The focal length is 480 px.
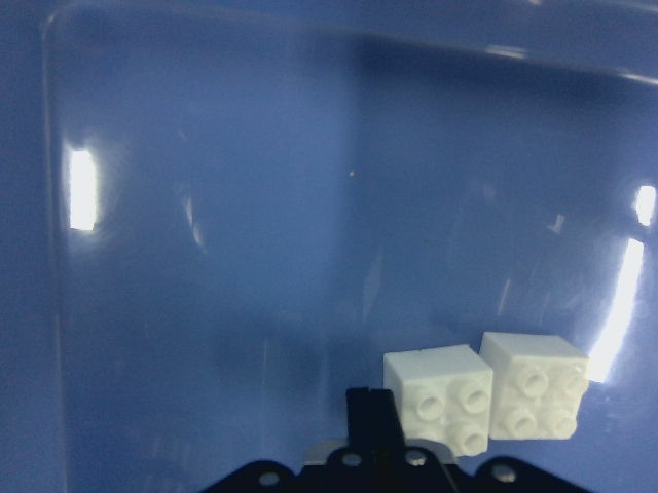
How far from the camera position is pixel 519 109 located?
0.16 meters

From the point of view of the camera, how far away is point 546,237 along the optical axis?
0.17 metres

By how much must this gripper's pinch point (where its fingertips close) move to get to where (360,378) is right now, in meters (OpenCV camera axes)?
(-0.002, -0.011, 0.008)

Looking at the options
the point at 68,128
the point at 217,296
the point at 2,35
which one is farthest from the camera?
the point at 217,296

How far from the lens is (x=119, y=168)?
13.6 cm

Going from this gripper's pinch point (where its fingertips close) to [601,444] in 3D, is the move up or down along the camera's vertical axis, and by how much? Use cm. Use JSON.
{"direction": "down", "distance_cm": 2.5}

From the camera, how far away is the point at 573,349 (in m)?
0.17

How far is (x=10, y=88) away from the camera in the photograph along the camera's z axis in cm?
11.3

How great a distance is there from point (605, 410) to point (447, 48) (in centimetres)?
15.8

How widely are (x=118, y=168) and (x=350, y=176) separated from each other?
6.8 cm

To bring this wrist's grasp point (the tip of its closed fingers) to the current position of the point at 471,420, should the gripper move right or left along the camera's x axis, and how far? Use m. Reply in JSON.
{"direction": "right", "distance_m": 0.034}

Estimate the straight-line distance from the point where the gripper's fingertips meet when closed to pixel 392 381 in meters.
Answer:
0.01

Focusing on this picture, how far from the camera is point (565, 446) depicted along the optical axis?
7.74 inches

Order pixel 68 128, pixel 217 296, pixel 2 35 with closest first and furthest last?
pixel 2 35 < pixel 68 128 < pixel 217 296

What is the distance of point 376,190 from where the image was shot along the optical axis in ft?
0.50

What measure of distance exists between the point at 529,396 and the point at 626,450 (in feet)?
0.27

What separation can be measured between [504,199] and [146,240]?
11.7cm

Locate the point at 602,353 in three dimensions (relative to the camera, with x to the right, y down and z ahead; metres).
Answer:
(0.108, 0.042, 0.189)

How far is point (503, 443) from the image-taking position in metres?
0.19

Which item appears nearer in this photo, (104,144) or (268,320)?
(104,144)

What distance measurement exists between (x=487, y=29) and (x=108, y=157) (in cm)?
11.6

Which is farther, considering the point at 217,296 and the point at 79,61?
the point at 217,296

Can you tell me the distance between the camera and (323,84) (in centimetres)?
14.2

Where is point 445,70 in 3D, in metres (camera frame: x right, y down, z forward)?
(0.036, -0.056, 0.149)

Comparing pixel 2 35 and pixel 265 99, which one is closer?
pixel 2 35

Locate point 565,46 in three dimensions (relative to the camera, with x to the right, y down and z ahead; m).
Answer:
(0.074, -0.064, 0.150)
